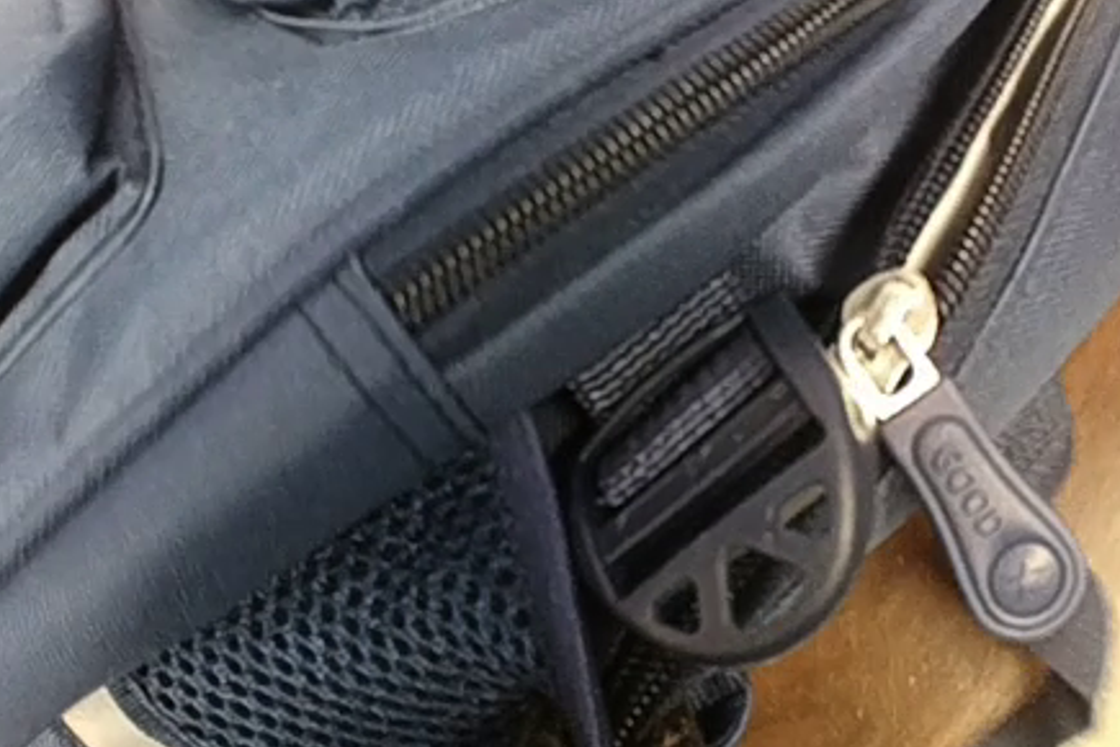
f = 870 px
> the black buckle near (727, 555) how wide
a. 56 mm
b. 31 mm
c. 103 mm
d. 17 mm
b
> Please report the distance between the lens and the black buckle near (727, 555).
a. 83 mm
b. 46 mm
a
